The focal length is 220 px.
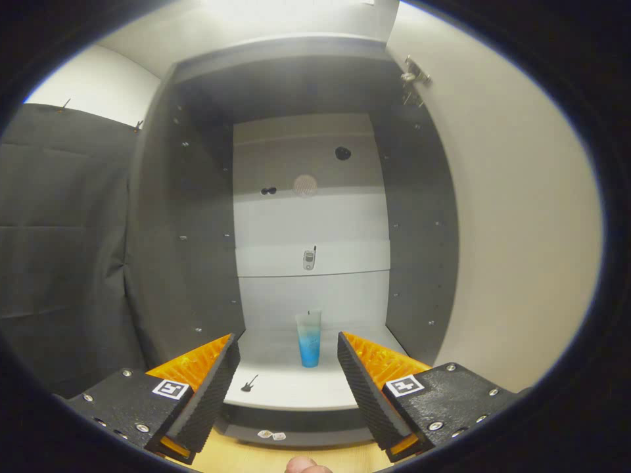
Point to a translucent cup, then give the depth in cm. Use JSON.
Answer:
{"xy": [309, 338], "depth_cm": 31.6}

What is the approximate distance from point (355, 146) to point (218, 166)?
314 millimetres

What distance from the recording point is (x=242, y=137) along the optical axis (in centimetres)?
46.8

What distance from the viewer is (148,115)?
17.6cm

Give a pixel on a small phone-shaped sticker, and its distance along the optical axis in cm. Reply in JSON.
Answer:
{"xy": [309, 258], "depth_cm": 45.5}

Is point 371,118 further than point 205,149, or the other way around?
point 371,118

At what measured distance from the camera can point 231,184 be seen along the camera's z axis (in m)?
0.459

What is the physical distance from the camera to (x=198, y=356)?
0.093m

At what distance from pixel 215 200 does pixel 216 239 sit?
0.288 feet

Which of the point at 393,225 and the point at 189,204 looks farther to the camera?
the point at 393,225

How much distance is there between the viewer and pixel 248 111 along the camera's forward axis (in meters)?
0.420

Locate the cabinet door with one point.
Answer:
(516, 229)

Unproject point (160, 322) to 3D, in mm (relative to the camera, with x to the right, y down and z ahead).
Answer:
(-178, 116, 184)

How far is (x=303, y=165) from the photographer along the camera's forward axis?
46.6cm

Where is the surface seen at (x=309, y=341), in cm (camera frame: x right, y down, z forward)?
(-0.5, 19.9, 31.6)

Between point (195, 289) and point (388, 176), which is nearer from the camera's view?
point (195, 289)

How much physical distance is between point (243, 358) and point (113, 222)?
88.6cm

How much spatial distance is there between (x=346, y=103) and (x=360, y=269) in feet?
1.470

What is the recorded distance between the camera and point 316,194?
46.3 cm

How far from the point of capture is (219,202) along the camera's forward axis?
1.286 feet
